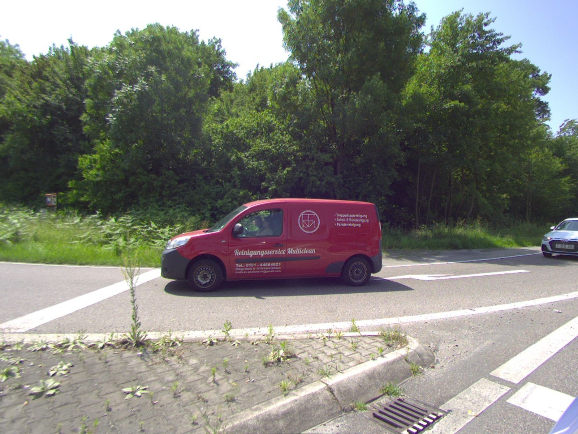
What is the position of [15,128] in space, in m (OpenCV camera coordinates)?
(-14.87, -4.64, 20.26)

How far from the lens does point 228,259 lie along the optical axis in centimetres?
679

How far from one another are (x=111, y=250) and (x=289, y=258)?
6.39 meters

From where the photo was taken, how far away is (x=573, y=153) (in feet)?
148

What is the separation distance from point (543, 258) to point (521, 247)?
4134 millimetres

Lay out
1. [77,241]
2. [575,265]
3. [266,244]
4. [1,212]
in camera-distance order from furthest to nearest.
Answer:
[1,212] → [77,241] → [575,265] → [266,244]

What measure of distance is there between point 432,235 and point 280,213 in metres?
13.0

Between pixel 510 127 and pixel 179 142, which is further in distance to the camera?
pixel 510 127

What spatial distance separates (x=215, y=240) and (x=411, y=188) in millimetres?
20394

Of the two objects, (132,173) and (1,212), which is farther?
(1,212)

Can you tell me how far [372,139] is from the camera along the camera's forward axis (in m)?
16.5

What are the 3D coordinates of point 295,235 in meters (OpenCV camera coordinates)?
(0.13, 0.35, 7.10)

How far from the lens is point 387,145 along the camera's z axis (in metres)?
16.6

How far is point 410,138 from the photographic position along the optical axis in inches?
899

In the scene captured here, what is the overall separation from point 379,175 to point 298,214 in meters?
11.6

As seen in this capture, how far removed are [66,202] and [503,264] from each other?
64.2ft

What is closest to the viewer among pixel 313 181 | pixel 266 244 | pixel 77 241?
pixel 266 244

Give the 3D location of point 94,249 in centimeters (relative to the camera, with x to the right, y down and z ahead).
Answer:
(-561, 89, 1065)

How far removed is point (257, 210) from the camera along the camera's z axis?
706 cm

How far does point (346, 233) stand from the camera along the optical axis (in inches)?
289

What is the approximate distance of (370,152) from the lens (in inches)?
658

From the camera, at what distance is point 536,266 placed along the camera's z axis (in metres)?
10.0

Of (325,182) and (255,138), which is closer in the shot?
(325,182)
